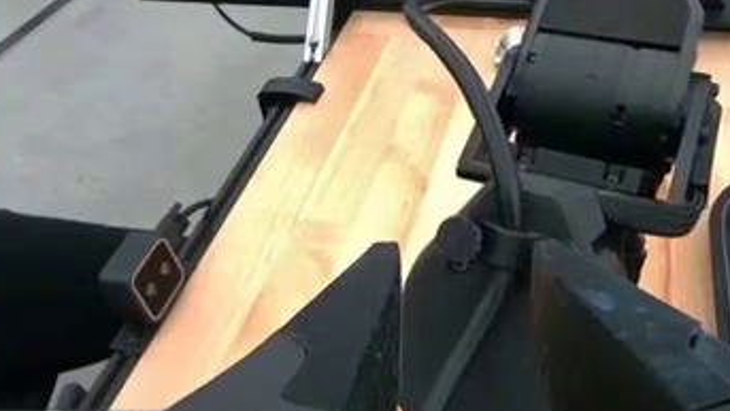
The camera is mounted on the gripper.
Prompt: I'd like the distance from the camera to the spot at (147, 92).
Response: The camera is 2.241 meters from the spot at (147, 92).

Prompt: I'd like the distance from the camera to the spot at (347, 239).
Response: The camera is 0.529 meters from the spot at (347, 239).

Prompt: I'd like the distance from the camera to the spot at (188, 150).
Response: The camera is 2.004 meters from the spot at (188, 150).

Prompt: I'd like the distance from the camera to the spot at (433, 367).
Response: The camera is 0.201 meters from the spot at (433, 367).

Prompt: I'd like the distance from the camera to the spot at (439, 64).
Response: The camera is 0.680 meters from the spot at (439, 64).

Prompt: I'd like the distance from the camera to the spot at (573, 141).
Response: The camera is 0.247 meters from the spot at (573, 141).

